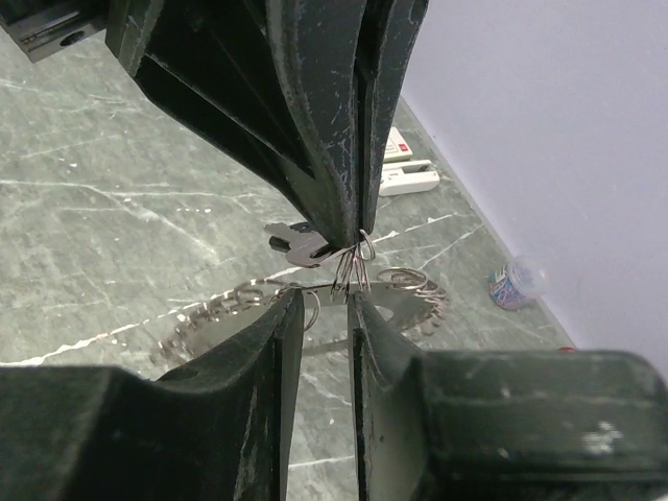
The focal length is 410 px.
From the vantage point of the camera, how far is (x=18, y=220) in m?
0.39

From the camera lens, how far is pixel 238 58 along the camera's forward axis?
0.10m

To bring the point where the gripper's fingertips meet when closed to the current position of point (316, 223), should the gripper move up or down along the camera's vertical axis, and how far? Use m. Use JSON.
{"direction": "up", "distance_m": 0.025}

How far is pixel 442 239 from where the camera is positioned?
0.58m

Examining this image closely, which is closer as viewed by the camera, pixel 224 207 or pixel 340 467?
pixel 340 467

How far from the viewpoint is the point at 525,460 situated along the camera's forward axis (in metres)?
0.03

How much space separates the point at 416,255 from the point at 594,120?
26.8 cm

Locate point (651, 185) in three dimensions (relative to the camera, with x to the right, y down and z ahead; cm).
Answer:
(35.3, -7.1, 46.2)

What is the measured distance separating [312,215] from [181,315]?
1.020ft

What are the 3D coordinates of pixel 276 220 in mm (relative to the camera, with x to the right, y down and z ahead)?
(-79, -32, 491)

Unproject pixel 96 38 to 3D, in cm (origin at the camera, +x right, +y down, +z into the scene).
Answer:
(-31.8, -27.2, 52.6)

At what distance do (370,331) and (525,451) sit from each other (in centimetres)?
7.1

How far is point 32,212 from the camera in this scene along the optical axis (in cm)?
39.3

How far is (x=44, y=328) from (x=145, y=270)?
0.313ft

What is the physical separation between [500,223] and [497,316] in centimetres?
15.8

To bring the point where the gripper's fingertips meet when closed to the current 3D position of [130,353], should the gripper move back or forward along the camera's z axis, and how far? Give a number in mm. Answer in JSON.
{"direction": "forward", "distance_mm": 216}

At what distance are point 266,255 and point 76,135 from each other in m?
0.25

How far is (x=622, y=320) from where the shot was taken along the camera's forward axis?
530 mm

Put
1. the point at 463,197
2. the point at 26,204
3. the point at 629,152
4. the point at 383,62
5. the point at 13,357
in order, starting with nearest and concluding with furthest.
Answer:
the point at 383,62 → the point at 13,357 → the point at 26,204 → the point at 629,152 → the point at 463,197

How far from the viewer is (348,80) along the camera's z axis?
7.9 centimetres

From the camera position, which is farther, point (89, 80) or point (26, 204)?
point (89, 80)

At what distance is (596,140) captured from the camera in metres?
0.50

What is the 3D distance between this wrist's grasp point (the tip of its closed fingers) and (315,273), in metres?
0.33

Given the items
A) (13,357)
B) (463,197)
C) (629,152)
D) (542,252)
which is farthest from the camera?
(463,197)

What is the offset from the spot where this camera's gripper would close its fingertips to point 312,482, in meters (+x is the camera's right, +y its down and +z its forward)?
(-0.023, 0.196, 0.219)

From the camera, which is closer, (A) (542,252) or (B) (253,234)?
(B) (253,234)

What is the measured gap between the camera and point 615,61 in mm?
457
